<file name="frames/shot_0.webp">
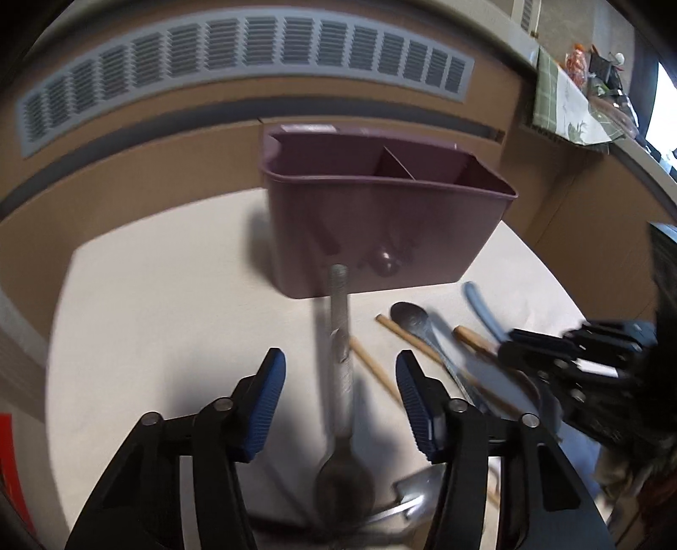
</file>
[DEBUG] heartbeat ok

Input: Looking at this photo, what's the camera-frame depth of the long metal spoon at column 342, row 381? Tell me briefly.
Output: Roughly 138 millimeters from the viewpoint.
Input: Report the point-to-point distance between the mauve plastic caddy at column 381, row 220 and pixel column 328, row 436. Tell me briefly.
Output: Close to 133 millimeters.
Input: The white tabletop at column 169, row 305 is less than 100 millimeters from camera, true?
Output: No.
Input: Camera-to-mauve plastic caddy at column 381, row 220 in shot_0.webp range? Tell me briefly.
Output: Close to 151 millimeters.
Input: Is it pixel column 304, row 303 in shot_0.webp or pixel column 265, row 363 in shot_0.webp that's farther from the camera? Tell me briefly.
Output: It's pixel column 304, row 303 in shot_0.webp.
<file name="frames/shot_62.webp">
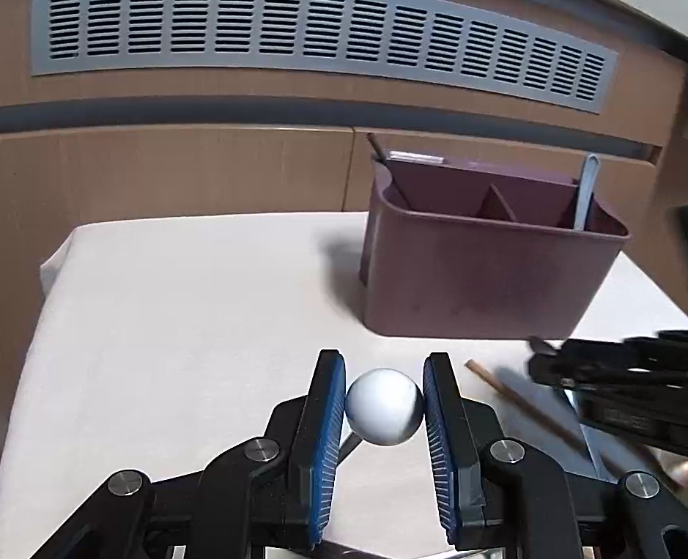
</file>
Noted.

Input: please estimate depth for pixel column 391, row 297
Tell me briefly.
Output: Roughly 297 millimeters from the viewpoint.
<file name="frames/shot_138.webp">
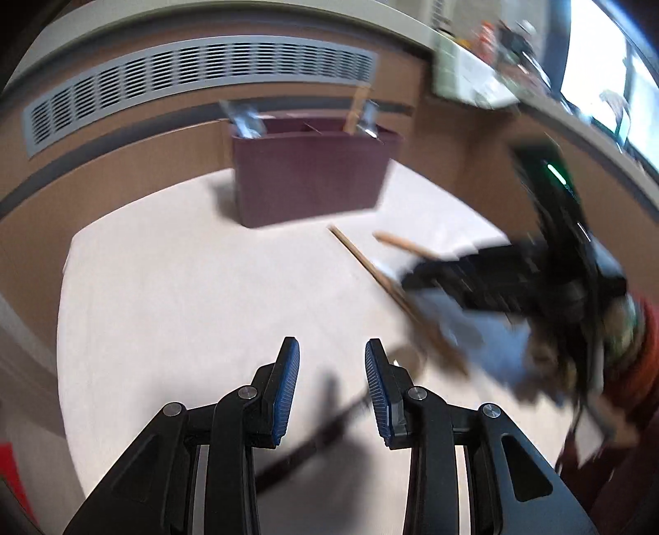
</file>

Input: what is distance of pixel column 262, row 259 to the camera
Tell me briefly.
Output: Roughly 234 millimeters.
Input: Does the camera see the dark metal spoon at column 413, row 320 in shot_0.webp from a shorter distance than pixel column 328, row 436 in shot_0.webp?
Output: No.
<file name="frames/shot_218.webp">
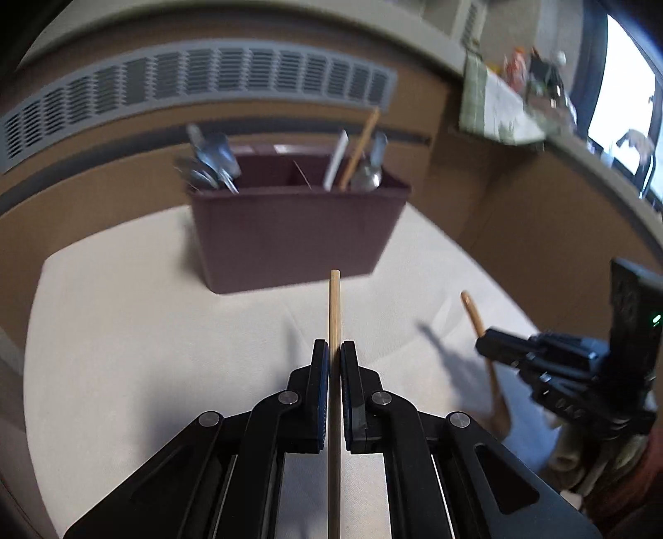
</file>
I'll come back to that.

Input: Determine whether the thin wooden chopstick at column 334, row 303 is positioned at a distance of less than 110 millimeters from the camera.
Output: No.
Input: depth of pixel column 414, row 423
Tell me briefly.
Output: 64 millimeters from the camera.
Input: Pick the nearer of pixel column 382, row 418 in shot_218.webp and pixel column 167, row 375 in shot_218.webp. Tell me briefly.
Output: Pixel column 382, row 418 in shot_218.webp.
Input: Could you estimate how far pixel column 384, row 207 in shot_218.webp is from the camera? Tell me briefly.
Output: Close to 223 millimeters.
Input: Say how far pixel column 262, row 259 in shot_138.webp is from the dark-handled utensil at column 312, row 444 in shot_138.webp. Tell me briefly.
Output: Best guess: 166 millimeters.
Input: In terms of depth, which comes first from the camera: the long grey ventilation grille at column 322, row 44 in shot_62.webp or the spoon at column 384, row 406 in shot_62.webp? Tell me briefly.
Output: The closer one is the spoon.
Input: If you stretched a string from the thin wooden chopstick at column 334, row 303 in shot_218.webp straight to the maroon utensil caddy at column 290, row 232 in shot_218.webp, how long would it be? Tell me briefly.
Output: Roughly 90 millimeters.
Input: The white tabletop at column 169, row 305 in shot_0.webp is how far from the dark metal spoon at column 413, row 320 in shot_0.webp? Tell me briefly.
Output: I'd say 193 millimeters.
